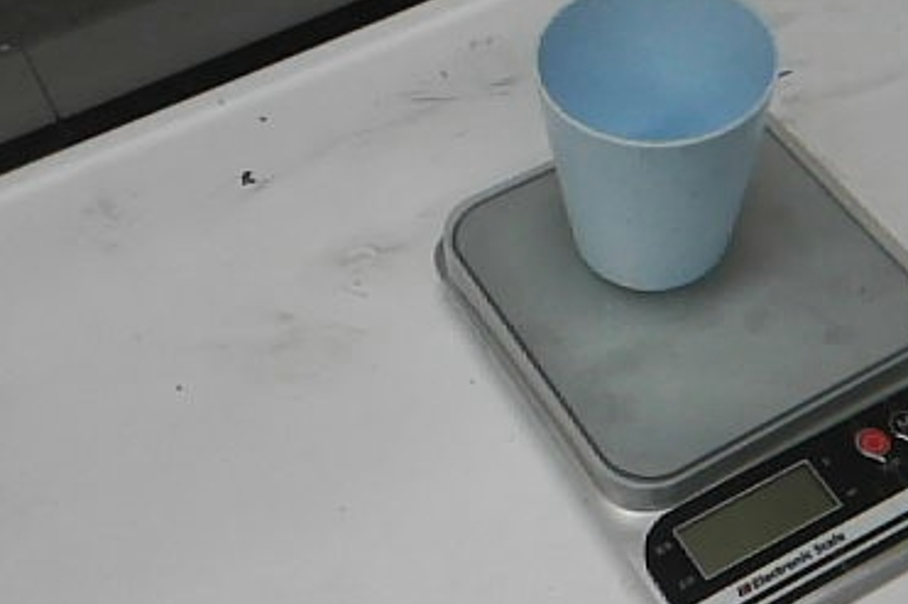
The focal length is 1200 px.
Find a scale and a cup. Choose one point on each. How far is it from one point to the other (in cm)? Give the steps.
Scale: pixel (779, 426), depth ≈ 39.9 cm
Cup: pixel (654, 67), depth ≈ 40.3 cm
Gap across the image ≈ 12.7 cm
Depth gap = 40.3 - 39.9 = 0.4 cm
Distance = √(gap across the image² + depth gap²) = √(12.7² + 0.4²) = 12.7 cm
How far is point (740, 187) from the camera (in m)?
0.394
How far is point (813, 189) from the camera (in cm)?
45.0
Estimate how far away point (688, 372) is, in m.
0.408
